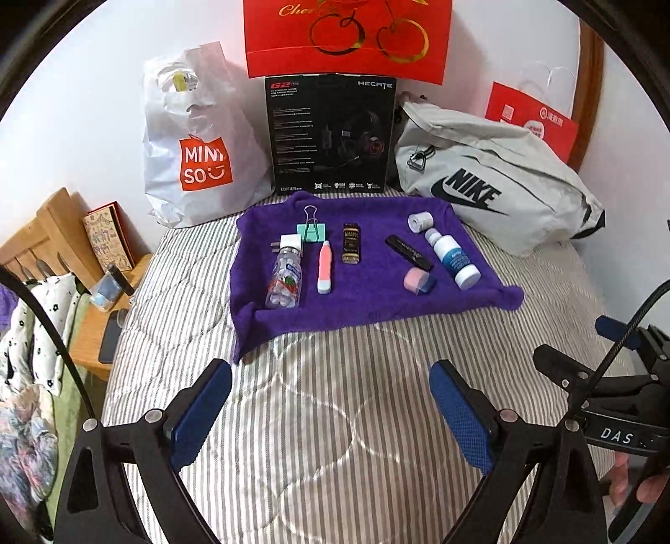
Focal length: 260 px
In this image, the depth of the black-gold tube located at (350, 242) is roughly 0.364 metres.
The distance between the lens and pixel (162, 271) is 0.358 metres.
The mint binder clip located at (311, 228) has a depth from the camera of 0.373 metres.
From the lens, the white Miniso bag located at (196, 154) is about 0.306 metres away.
